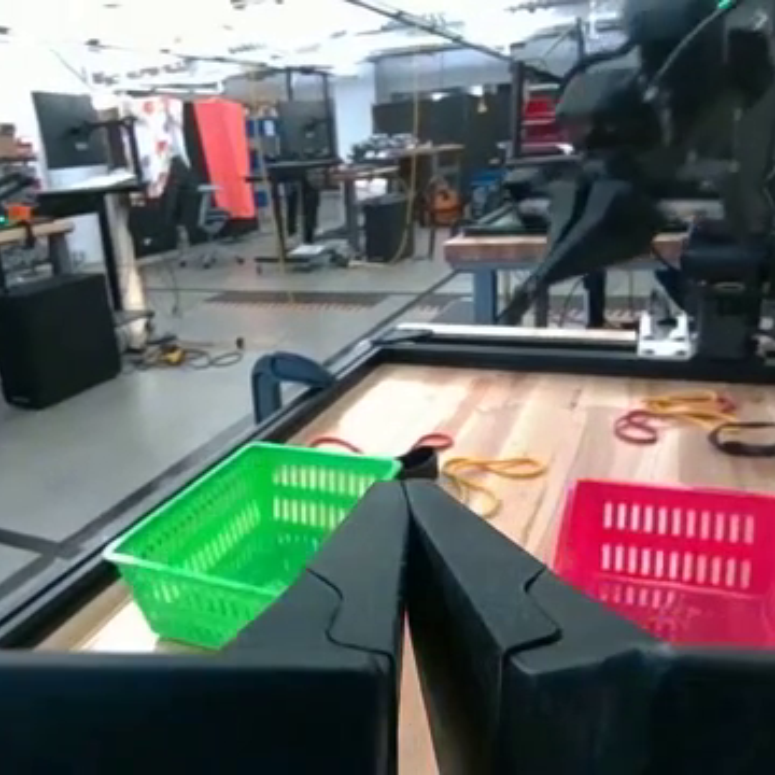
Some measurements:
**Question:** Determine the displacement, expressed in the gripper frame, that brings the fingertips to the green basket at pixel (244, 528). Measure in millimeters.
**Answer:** 77 millimetres left, then 183 millimetres down, then 302 millimetres forward

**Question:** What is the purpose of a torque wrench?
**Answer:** A torque wrench is used to tighten a fastener to a specified torque.

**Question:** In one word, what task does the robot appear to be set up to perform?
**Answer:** Sorting

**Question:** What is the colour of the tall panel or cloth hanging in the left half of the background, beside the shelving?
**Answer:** The hanging panel or cloth is red.

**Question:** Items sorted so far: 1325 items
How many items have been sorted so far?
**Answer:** 1325 items

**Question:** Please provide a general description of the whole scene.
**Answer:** A dark two-fingered gripper extends over a wooden work surface that holds two plastic containers and several loops of cord or cable. Another dark robotic device stands at the upper right. Behind the work surface is a spacious workshop or laboratory with desks, monitors and assorted equipment.

